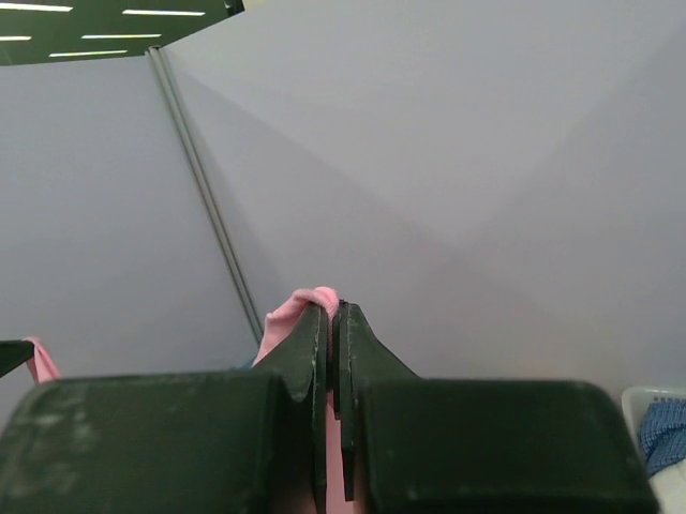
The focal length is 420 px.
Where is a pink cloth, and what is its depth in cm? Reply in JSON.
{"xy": [41, 366], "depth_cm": 45.3}
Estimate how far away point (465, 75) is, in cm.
69.9
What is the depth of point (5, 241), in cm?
75.8
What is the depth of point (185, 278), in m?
1.071
